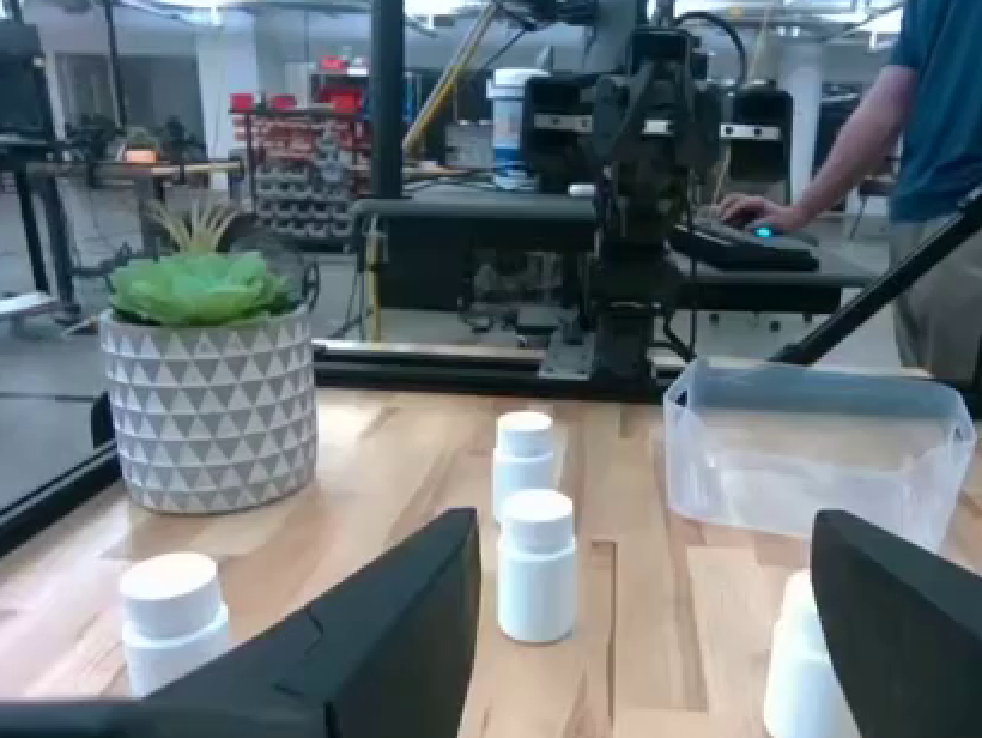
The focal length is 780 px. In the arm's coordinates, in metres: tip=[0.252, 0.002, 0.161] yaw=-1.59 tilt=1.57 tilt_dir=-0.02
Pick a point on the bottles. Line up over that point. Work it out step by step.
Bottles: pixel (537, 564)
Where the gripper would land: below the image
Offset right in the image ≈ -0.027 m
Offset up in the image ≈ 0.248 m
Image right, in the arm's axes = (cos(yaw), sin(yaw)) = (cos(-1.59), sin(-1.59)) = (-0.019, -1.000)
Image up, in the arm's axes = (-sin(yaw), cos(yaw)) = (1.000, -0.019)
Move = offset right × image right + offset up × image up = -0.027 × (-0.019, -1.000) + 0.248 × (1.000, -0.019) = (0.249, 0.022) m
Goal = tip + move = (0.252, 0.002) + (0.249, 0.022) = (0.501, 0.024) m
Length of the move = √(0.249² + 0.022²) = 0.250 m
Lined up to begin with (within 0.02 m)? 0.250 ≥ 0.02, so no
